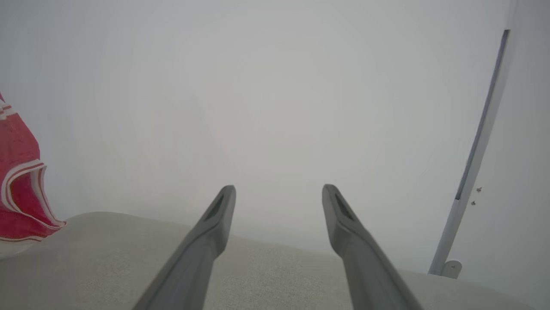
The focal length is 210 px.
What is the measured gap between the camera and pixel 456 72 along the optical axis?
0.423m

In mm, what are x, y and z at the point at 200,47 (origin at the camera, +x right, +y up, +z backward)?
(-185, 269, -535)

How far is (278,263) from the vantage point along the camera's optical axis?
0.412 meters

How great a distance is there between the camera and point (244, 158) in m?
0.582

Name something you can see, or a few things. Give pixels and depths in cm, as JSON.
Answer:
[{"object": "pale wall", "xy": [275, 86], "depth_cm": 51.7}]

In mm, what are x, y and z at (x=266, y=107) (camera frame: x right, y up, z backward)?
(-17, 117, -533)

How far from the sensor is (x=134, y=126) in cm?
64.4

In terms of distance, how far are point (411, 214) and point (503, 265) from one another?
1.032 ft

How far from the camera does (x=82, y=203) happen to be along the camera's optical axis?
2.525 ft

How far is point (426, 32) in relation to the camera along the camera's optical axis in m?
0.419

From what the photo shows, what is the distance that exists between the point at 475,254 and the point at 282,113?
62.9 centimetres

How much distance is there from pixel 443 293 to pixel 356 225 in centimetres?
46.2

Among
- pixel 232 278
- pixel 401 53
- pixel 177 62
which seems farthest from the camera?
pixel 177 62

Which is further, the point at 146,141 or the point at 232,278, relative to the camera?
the point at 146,141

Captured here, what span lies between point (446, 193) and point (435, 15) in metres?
0.383

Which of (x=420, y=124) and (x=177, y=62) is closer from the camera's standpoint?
(x=420, y=124)

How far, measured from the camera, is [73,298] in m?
0.320

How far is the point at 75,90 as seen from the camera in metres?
0.669
